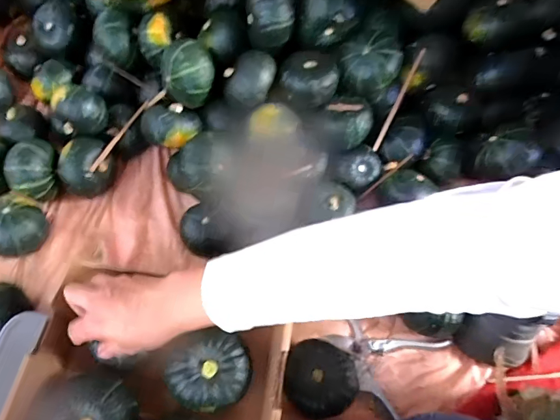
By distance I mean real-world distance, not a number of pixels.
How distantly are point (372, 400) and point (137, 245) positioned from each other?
419 mm

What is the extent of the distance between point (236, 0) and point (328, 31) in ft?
0.556

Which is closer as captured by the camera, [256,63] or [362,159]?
[256,63]

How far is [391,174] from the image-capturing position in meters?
0.703

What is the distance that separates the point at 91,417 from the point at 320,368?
11.61 inches

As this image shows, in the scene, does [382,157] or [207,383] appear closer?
[207,383]

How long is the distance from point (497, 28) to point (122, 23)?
0.609 meters

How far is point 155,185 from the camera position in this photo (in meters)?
0.663

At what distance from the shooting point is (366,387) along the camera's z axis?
1.850 feet

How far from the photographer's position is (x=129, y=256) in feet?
1.982

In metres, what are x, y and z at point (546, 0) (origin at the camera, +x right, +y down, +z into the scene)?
(0.421, -0.332, 0.765)

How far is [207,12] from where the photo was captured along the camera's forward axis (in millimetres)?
705

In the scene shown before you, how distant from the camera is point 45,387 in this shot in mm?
395

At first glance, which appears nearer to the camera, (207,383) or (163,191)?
(207,383)

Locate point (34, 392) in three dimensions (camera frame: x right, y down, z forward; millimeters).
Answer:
(-270, 200, 387)

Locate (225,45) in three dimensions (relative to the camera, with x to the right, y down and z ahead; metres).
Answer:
(-0.088, -0.248, 0.644)

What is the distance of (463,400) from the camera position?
1.881 ft

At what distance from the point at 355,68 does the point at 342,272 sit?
42.5cm

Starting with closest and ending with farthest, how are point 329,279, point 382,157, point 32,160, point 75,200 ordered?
1. point 329,279
2. point 32,160
3. point 75,200
4. point 382,157

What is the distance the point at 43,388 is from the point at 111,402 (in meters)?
0.102

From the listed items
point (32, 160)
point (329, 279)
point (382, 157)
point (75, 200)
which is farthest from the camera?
point (382, 157)

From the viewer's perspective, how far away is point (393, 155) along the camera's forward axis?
714 millimetres

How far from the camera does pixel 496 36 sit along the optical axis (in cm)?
75.5
